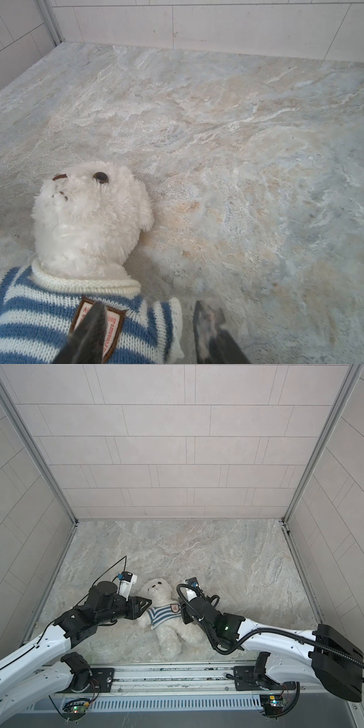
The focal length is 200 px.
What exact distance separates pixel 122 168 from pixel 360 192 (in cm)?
28.7

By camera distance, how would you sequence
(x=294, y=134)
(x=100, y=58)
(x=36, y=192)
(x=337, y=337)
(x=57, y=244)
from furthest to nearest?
(x=100, y=58) → (x=294, y=134) → (x=36, y=192) → (x=337, y=337) → (x=57, y=244)

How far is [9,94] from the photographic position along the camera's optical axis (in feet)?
1.49

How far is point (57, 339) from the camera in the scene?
114 mm

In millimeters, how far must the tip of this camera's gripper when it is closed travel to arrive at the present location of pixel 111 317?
59

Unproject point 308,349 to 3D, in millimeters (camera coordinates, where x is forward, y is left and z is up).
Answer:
(194, -109, -138)

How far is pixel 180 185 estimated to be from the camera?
0.29 metres

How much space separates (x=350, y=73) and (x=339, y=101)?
0.08 metres

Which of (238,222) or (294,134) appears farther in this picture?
(294,134)

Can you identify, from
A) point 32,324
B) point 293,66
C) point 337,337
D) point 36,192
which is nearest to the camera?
point 32,324

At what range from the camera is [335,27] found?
0.46m

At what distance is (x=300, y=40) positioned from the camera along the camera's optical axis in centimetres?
48.5

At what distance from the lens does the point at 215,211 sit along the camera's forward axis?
271 mm

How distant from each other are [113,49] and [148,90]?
0.753ft

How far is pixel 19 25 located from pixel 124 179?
0.66 metres

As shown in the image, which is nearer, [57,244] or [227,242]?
[57,244]

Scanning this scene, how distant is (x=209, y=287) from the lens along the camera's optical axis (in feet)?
0.72

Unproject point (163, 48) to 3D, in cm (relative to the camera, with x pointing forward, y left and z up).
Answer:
(57.3, 5.8, 33.5)

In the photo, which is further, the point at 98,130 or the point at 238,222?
the point at 98,130

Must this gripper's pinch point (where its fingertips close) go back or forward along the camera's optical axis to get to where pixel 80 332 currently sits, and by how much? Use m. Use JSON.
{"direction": "back", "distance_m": 0.024}

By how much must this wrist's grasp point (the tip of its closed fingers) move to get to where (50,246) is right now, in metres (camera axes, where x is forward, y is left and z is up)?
(0.062, 0.091, 0.007)

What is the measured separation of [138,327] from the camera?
13.4cm

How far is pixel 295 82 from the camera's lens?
427 mm

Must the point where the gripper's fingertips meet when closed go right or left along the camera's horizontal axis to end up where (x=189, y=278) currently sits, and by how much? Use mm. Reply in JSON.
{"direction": "right", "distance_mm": 24}

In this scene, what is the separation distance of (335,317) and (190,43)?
22.36 inches

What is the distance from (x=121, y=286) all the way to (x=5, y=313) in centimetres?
8.4

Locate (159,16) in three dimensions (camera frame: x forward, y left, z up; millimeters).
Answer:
(526, 61, 377)
